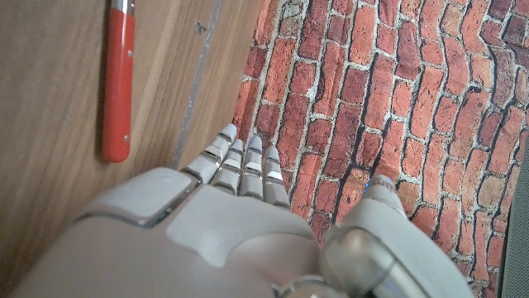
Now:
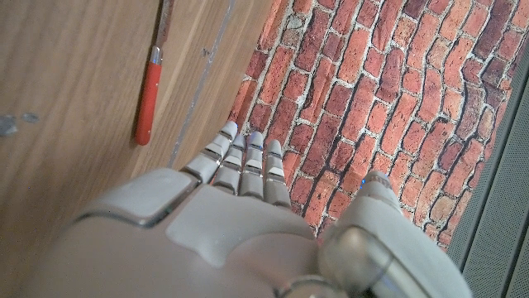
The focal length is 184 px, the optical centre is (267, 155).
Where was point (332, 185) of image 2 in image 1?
[362, 184]
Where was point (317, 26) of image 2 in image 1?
[317, 10]
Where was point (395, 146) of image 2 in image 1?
[427, 128]
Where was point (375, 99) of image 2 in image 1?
[396, 78]
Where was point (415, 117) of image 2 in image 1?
[443, 92]
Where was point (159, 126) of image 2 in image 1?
[146, 132]
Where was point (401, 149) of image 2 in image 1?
[433, 130]
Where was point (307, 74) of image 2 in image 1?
[314, 63]
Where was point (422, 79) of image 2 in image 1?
[442, 49]
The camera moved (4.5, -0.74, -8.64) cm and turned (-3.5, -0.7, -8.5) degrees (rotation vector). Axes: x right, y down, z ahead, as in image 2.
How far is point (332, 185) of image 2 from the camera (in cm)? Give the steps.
In image 1: (362, 184)
Lens distortion: small
Without the rotation = (362, 184) rotated by (3.5, 0.7, 8.5) degrees = (359, 187)
Disparity in x = 359 - 332 = 27 px
Pixels from centre = 359 - 267 = 92 px
Depth = (focal length × move right - pixels from centre × move ahead) / disparity = (184 × 4.5 - 92 × (-8.64)) / 27 = (828 - (-794.88)) / 27 = 1622.88 / 27 = 60.1 cm
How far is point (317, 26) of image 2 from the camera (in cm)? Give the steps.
In image 1: (317, 10)
Lens distortion: small, but non-square pixels can throw off triangulation
Depth ≈ 57.8 cm
